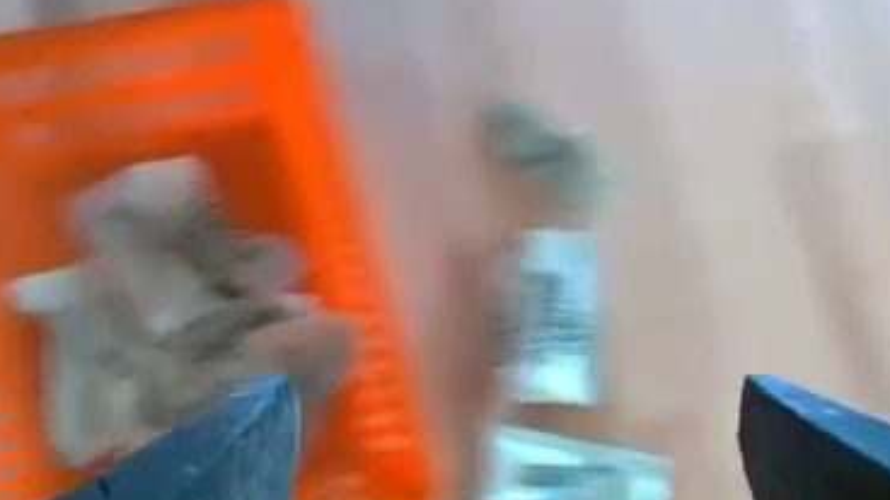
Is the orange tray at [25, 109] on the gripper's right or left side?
Confirmed: left.
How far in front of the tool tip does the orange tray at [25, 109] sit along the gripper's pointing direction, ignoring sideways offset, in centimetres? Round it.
It's 14 centimetres.
